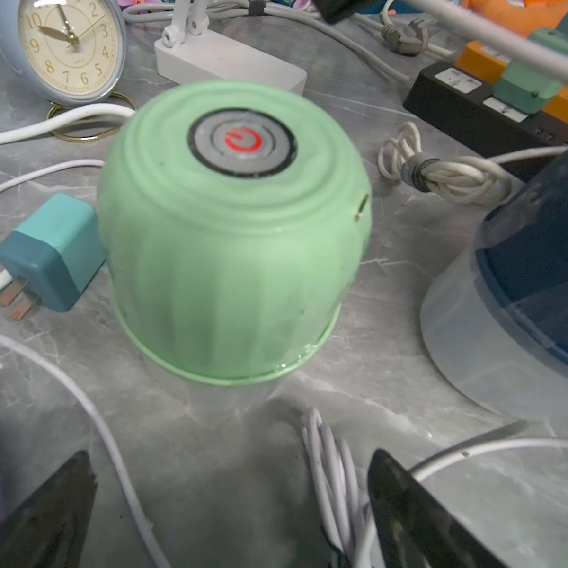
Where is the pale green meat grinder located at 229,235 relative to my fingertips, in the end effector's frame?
Left by 0.2cm, up by 6.5cm, forward by 0.7cm
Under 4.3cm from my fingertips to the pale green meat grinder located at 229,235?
No
